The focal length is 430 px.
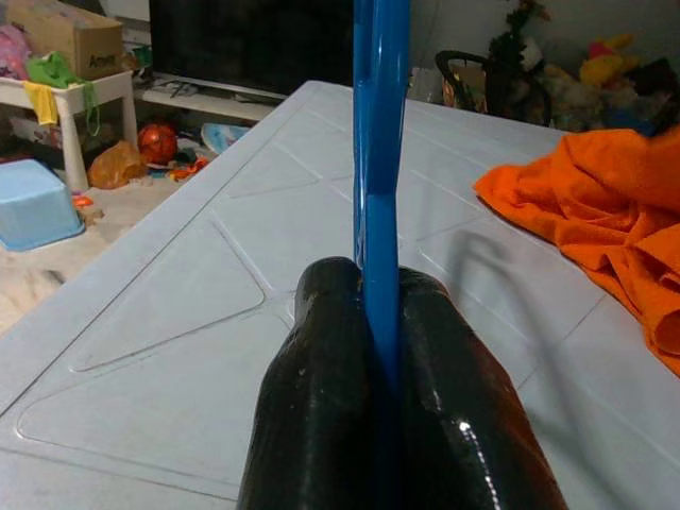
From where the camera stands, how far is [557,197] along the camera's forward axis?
34.8 cm

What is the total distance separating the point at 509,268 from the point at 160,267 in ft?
0.761

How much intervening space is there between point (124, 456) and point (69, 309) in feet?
0.282

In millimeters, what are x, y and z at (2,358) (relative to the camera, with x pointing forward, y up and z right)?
(169, -42, -134)

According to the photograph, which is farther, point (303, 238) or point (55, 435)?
point (303, 238)

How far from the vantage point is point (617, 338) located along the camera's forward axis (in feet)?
0.849

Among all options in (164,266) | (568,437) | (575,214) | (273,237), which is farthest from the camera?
(575,214)

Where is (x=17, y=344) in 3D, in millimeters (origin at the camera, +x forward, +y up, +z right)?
(177, -38, -134)

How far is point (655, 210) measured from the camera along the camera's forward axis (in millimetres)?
288

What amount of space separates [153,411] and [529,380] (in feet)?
0.568

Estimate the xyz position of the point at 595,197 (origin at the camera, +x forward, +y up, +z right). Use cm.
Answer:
(32.2, 4.2, 19.2)

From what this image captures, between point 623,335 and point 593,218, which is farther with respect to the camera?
point 593,218

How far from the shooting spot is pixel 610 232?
0.308 meters

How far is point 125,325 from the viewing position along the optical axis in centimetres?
19.6

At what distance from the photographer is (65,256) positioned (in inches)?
53.73

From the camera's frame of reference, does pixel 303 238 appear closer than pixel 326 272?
No

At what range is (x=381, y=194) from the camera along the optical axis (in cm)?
8.6

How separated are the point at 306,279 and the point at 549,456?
14.9 cm

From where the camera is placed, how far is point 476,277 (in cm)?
28.8

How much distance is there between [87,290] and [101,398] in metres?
0.070

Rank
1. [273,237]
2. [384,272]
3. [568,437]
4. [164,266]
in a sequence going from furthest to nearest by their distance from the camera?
[273,237]
[164,266]
[568,437]
[384,272]

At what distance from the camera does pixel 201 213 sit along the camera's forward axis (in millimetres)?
297

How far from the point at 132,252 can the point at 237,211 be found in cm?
8.3
